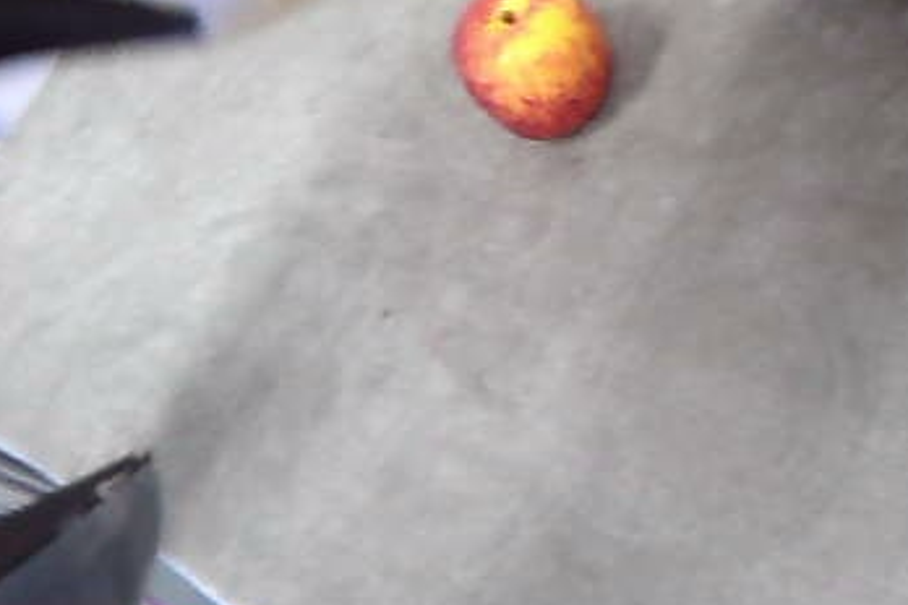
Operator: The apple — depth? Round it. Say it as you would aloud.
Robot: Fifty-three centimetres.
